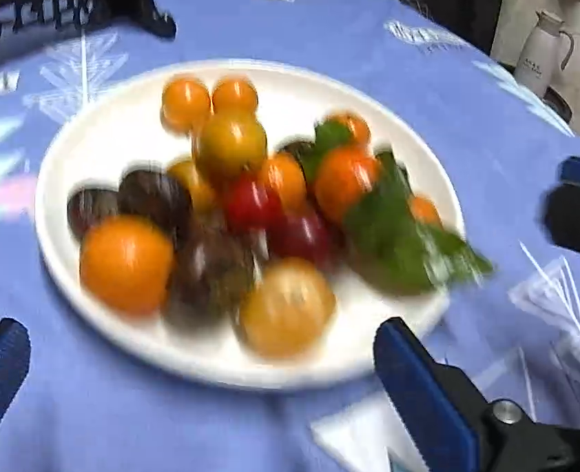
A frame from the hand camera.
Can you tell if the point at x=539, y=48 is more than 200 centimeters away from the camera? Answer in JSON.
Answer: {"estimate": false}
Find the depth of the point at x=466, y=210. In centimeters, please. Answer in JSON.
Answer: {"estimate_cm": 31.2}
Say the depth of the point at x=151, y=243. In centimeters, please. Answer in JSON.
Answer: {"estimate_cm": 17.7}
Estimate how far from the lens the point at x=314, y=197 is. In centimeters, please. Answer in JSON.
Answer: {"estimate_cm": 22.7}
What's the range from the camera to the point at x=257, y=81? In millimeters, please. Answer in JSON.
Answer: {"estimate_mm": 326}
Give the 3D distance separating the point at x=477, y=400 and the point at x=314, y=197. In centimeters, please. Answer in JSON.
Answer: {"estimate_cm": 15.9}
